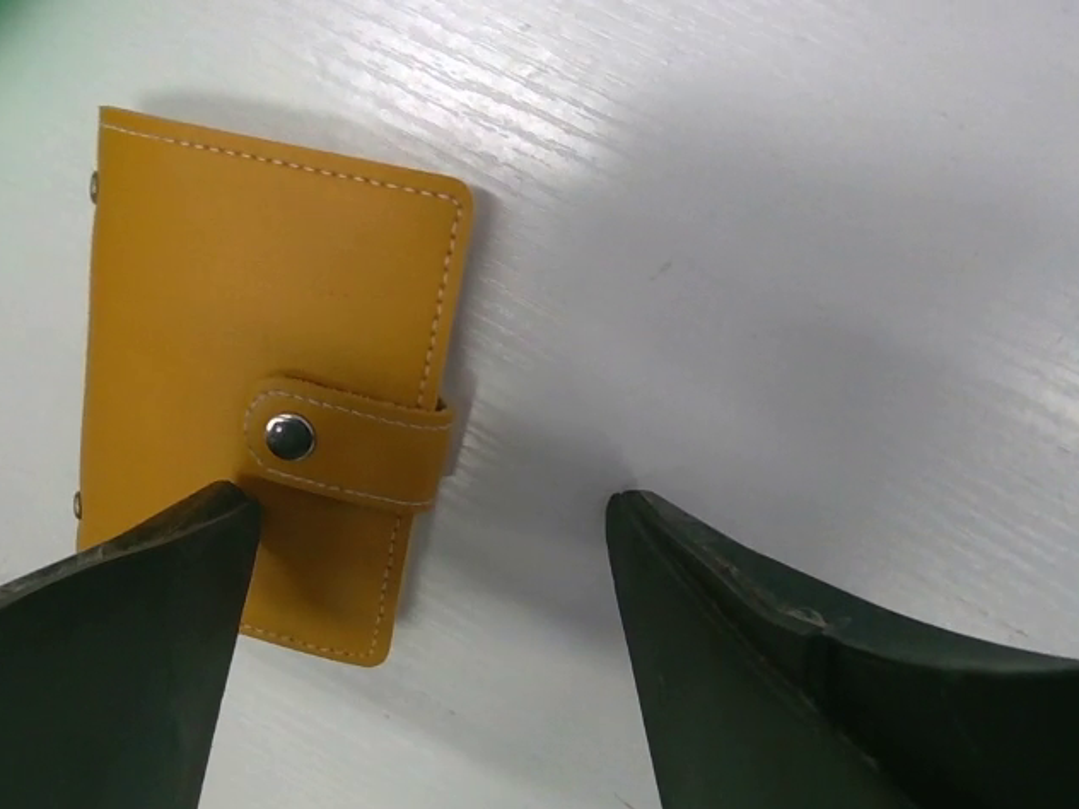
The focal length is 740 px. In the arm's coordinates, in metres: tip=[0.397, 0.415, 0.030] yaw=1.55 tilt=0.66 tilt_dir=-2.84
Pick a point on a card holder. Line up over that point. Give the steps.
Card holder: at (255, 323)
Going straight down, the gripper lands at: (430, 496)
Error right in the picture ~ -0.033 m
Error up in the picture ~ 0.035 m
Picture right, in the arm's axes = (cos(yaw), sin(yaw)) = (cos(1.55), sin(1.55)) = (0.021, 1.000)
Picture up, in the arm's axes = (-sin(yaw), cos(yaw)) = (-1.000, 0.021)
Move = error right * picture right + error up * picture up = -0.033 * (0.021, 1.000) + 0.035 * (-1.000, 0.021) = (-0.036, -0.032) m
Target = tip + move = (0.397, 0.415) + (-0.036, -0.032) = (0.361, 0.383) m
Length of the move = sqrt((-0.036)**2 + (-0.032)**2) = 0.048 m
Lined up before the move (within 0.02 m)? 0.048 >= 0.02, so no
